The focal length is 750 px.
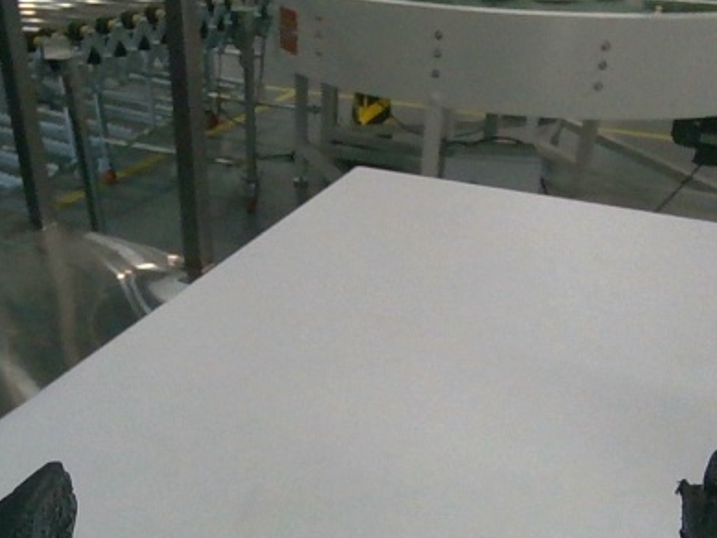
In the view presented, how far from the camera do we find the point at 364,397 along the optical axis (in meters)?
0.555

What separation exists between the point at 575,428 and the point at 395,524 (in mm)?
169

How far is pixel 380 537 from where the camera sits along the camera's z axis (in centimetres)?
42.5

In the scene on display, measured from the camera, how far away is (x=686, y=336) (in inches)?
25.90

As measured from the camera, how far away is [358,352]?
0.613 metres

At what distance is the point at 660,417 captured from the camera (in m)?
0.549

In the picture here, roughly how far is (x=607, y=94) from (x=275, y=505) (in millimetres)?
1550

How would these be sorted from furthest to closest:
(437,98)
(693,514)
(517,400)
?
(437,98) > (517,400) > (693,514)

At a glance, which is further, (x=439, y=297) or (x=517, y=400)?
(x=439, y=297)

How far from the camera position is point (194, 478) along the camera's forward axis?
0.465 metres

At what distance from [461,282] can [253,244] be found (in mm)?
224

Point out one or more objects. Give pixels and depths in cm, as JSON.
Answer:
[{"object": "steel shelf post", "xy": [181, 85], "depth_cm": 115.7}, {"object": "white table", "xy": [454, 398], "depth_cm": 55.7}]

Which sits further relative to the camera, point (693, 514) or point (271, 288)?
point (271, 288)

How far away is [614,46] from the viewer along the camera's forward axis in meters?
1.729

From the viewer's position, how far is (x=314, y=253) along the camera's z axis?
0.782 meters

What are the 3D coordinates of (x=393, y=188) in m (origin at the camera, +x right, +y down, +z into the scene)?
(0.043, -0.099, 0.946)

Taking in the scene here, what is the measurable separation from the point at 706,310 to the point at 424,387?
0.305 metres

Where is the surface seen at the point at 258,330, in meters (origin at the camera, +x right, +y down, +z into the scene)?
(-0.087, 0.054, 0.641)
